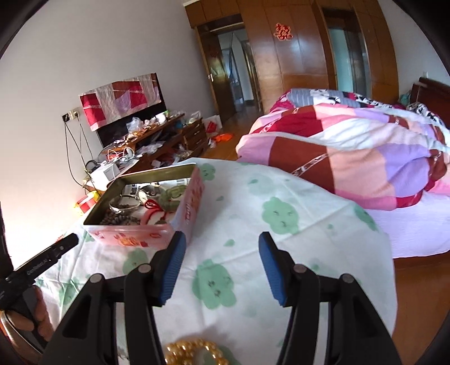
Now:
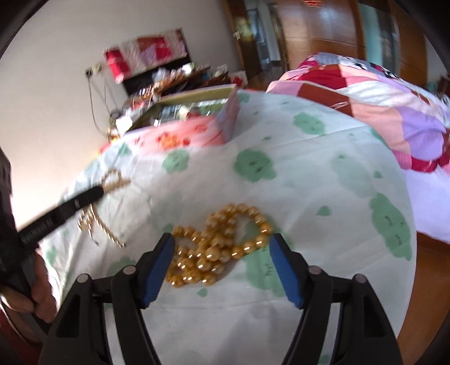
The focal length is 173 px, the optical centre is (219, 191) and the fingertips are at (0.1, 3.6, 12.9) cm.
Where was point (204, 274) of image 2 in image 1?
out of view
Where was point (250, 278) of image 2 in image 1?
out of view
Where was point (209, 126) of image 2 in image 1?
[163, 234]
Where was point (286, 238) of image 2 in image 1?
out of view
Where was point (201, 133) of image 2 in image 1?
[157, 238]
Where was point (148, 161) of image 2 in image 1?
[110, 257]
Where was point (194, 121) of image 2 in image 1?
[148, 226]
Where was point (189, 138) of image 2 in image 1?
[145, 242]
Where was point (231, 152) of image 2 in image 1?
[190, 264]
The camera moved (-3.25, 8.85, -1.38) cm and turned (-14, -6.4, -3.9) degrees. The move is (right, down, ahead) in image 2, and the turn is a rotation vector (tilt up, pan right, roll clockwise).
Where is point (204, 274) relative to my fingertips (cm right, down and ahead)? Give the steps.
In image 1: out of view, so can't triangulate
Depth ≈ 11.7 cm
Right of the camera ≈ -1.1 cm
Down from the camera ≈ 6.1 cm
From the fingertips = (right, down, depth) − fingertips = (-1.1, 6.1, 11.7) − (0.1, 3.6, 12.9) = (-1.2, 2.5, -1.2) cm
Would the fingertips close on that exact spot? no
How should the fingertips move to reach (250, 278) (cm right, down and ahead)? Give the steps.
In image 1: out of view, so can't triangulate
Depth ≈ 11.4 cm
Right of the camera ≈ 2.3 cm
Down from the camera ≈ 6.4 cm
From the fingertips = (right, down, depth) − fingertips = (2.3, 6.4, 11.4) − (0.1, 3.6, 12.9) = (2.2, 2.8, -1.5) cm
Would the fingertips close on that exact spot? no
